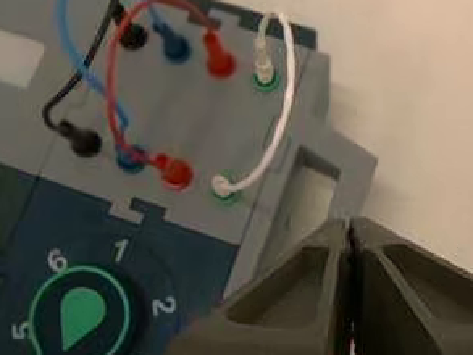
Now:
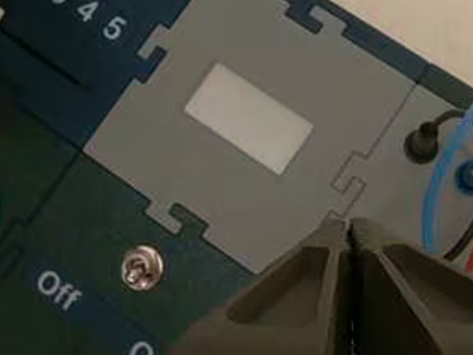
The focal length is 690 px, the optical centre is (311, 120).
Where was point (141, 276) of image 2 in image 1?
out of view
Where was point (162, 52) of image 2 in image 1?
out of view
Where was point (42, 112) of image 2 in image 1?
out of view
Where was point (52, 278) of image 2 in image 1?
out of view
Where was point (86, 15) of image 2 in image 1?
out of view
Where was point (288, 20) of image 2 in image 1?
out of view
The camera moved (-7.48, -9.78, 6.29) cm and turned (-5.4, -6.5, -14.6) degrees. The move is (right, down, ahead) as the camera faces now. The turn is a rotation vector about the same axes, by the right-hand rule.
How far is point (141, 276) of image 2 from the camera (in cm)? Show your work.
In image 1: out of view, so can't triangulate
Depth by eye ≈ 26.9 cm
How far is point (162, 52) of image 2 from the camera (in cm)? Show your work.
In image 1: out of view, so can't triangulate
Depth by eye ≈ 28.7 cm
